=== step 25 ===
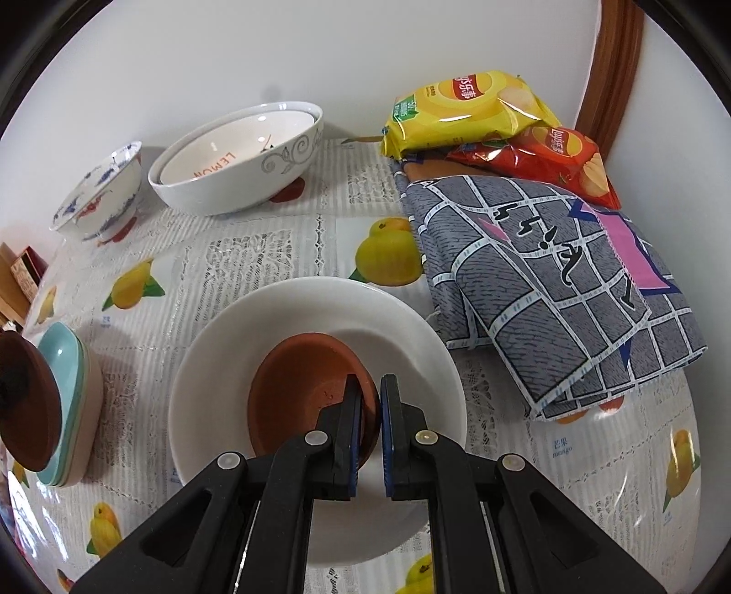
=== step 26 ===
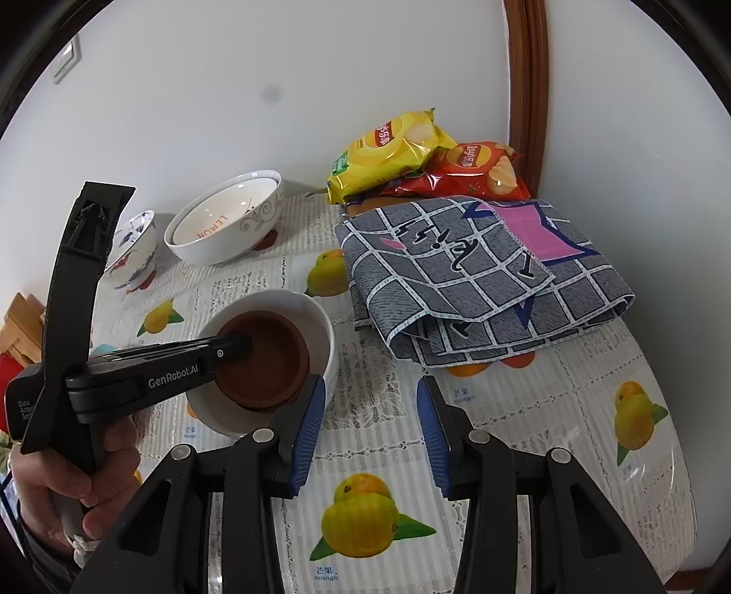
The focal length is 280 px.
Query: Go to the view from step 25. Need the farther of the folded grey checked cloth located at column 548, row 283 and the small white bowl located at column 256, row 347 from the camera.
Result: The folded grey checked cloth is farther.
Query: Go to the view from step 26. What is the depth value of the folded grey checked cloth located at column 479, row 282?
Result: I'd say 23.4 cm.
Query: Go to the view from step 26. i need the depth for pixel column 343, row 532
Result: Roughly 14.9 cm.
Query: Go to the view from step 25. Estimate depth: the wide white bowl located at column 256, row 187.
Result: Approximately 20.6 cm.
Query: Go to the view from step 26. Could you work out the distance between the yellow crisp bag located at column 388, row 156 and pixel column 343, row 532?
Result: About 38.6 cm apart.
